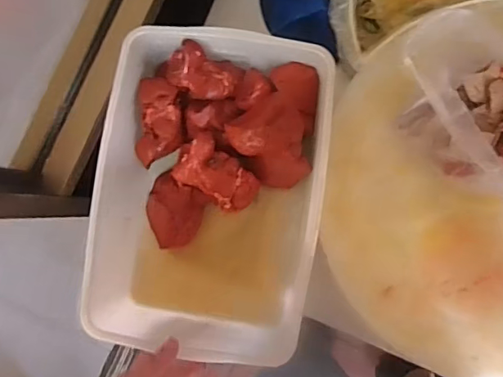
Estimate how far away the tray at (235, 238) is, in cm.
65.3
